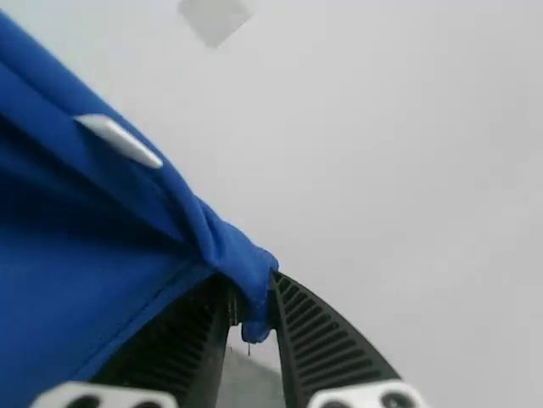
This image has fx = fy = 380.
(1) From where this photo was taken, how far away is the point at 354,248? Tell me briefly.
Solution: 51.5 centimetres or so.
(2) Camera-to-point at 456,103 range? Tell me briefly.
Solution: I'd say 45.8 centimetres.
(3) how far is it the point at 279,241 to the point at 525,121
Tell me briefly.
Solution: 33.4 centimetres
